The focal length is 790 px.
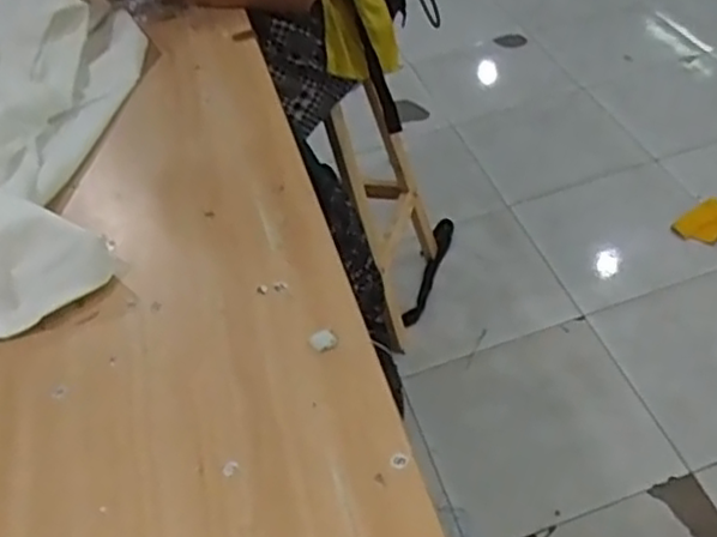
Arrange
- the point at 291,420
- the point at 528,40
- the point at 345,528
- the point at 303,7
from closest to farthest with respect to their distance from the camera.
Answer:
the point at 345,528, the point at 291,420, the point at 303,7, the point at 528,40

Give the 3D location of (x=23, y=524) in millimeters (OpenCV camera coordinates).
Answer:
(-207, 159, 514)

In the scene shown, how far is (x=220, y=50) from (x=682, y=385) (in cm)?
98.3

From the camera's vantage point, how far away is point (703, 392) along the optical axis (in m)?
1.363

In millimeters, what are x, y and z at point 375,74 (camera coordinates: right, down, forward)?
(28, -292, 1193)

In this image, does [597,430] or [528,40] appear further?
[528,40]

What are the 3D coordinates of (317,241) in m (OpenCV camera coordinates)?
(-0.032, -0.022, 0.651)

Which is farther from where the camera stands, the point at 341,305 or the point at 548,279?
the point at 548,279

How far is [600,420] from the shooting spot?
1400 millimetres

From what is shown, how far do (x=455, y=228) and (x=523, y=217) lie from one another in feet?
0.552

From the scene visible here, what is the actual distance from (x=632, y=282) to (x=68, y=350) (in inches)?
49.28

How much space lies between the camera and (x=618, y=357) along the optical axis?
1468 mm

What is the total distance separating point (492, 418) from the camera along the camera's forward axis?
4.755 ft

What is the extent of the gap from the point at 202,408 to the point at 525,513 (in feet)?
2.937

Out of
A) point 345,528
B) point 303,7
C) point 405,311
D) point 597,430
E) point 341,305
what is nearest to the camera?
point 345,528

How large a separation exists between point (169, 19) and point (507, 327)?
90.5 cm

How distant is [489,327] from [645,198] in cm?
48.9

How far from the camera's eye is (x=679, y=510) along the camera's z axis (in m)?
1.228

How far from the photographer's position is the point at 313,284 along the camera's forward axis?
0.615m

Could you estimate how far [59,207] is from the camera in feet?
2.530

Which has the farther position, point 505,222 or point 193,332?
point 505,222

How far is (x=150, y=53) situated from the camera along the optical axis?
0.962 metres

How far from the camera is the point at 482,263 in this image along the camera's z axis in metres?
1.763
